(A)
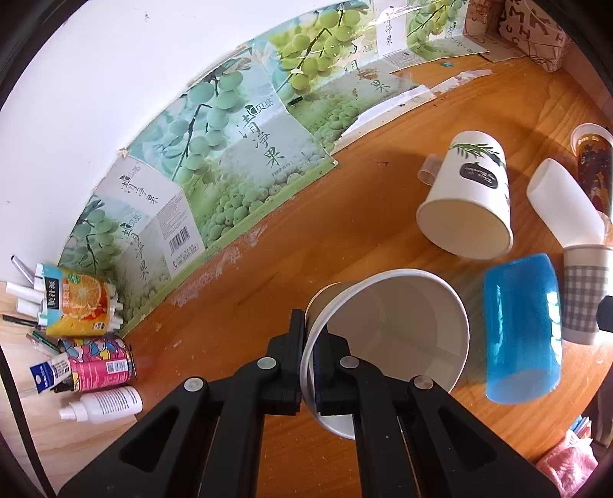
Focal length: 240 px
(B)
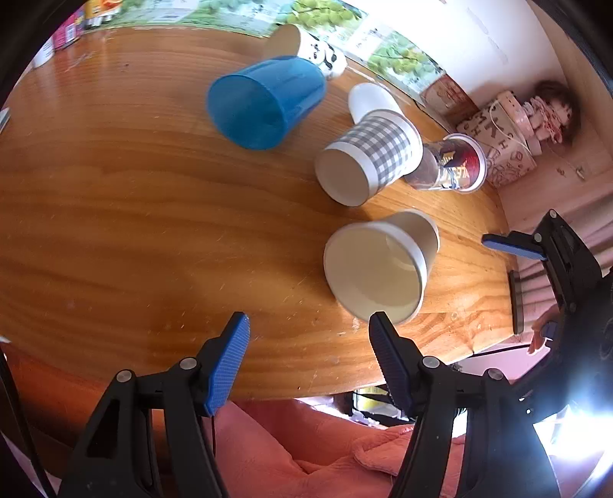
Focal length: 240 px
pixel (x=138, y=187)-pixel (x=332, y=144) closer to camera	pixel (x=138, y=187)
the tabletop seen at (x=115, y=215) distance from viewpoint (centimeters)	11.6
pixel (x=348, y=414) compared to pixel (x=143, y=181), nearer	pixel (x=143, y=181)
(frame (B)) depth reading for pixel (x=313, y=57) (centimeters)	18.7
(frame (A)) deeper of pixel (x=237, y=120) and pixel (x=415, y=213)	pixel (x=237, y=120)
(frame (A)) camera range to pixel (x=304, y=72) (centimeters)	20.4
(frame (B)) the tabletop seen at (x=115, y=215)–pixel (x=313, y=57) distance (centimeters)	24.1
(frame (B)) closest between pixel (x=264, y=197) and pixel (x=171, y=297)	pixel (x=171, y=297)
